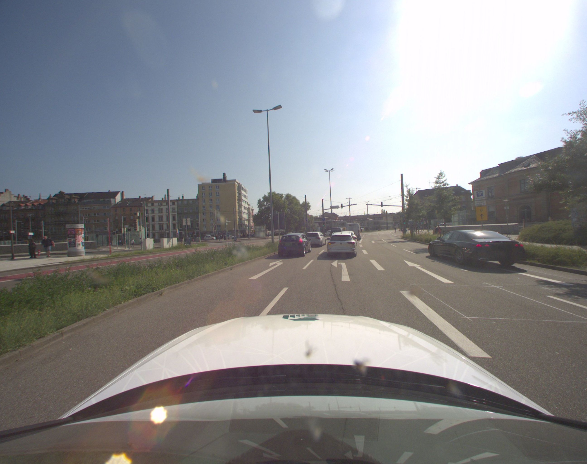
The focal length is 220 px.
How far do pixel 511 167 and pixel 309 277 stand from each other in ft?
191

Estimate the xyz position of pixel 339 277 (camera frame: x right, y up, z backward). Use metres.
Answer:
(1.36, -1.51, -7.18)

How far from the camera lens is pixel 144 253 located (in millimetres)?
19362

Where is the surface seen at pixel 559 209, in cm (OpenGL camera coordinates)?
(975, 78, -816)

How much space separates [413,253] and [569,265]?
21.9 feet

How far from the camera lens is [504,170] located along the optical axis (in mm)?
45101

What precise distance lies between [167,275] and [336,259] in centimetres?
801

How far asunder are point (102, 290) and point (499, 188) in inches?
2433

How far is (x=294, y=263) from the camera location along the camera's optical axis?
10.7m

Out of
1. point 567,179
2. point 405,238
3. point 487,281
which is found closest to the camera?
point 487,281

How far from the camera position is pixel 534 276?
6690 millimetres

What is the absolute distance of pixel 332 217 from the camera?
4735cm

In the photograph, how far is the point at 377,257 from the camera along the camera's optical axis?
1223cm

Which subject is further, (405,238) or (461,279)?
(405,238)

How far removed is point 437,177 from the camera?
62.2ft

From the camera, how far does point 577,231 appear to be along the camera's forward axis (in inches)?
524

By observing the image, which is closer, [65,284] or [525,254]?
[65,284]

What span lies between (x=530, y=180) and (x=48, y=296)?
1478cm

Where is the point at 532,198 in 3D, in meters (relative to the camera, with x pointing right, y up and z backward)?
(41.90, 5.70, -39.15)

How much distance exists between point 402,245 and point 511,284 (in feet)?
48.5

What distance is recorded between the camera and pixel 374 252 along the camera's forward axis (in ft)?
49.8

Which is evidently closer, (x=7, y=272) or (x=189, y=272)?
(x=189, y=272)

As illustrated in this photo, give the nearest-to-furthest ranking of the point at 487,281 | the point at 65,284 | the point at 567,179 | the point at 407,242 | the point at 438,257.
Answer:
the point at 65,284 < the point at 487,281 < the point at 567,179 < the point at 438,257 < the point at 407,242
